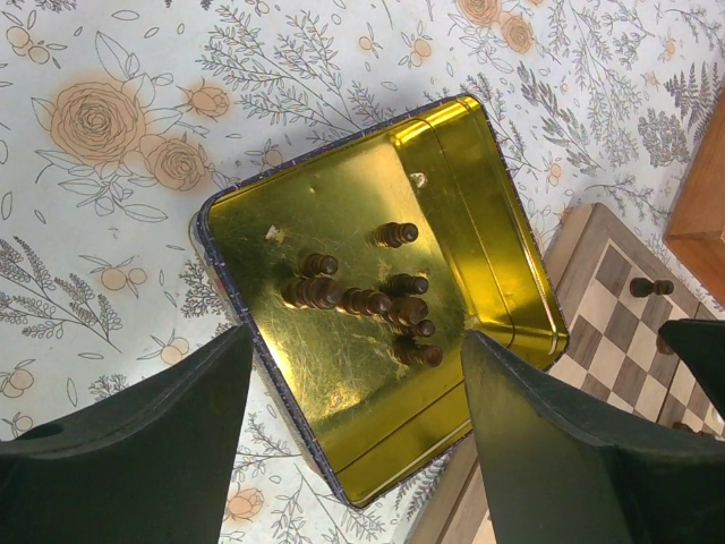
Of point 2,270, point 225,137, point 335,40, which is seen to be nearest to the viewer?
point 2,270

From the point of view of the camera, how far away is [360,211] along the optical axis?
0.29 meters

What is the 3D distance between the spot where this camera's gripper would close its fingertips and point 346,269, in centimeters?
14.2

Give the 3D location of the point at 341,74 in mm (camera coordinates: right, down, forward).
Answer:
(-13, -119, 295)

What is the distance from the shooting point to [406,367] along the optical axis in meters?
0.30

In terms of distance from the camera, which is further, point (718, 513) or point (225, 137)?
point (225, 137)

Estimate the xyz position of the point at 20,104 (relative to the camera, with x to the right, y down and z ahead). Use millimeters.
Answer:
(-158, -77, 225)

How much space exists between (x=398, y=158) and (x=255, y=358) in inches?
5.86

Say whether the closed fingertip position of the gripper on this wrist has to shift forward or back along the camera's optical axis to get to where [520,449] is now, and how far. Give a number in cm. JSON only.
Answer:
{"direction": "back", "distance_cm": 5.5}

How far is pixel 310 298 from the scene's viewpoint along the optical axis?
259mm

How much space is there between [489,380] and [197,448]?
68 millimetres

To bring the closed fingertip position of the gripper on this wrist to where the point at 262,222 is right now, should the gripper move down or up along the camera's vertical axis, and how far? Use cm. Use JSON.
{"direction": "up", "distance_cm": 4.7}

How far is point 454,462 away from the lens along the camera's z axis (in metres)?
0.32

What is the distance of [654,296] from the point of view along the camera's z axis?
0.38 metres

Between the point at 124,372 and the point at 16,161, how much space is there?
0.11 meters

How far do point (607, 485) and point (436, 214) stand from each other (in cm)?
26.4

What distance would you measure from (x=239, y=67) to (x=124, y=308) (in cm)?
14.3

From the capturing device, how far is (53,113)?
0.23 m

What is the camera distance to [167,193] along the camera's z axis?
25.2 centimetres

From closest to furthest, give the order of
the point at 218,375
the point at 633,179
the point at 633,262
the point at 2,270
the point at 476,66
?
1. the point at 218,375
2. the point at 2,270
3. the point at 476,66
4. the point at 633,262
5. the point at 633,179

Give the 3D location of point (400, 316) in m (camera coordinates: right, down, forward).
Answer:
(0.022, 0.026, 0.279)

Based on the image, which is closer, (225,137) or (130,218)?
(130,218)

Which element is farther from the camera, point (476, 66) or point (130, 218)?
point (476, 66)

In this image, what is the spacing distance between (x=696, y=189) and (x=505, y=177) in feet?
0.86

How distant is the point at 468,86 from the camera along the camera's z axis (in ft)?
1.10

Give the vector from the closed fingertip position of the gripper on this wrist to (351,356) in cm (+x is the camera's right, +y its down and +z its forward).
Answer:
(-0.5, 3.0, 14.1)

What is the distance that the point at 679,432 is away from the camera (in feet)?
0.24
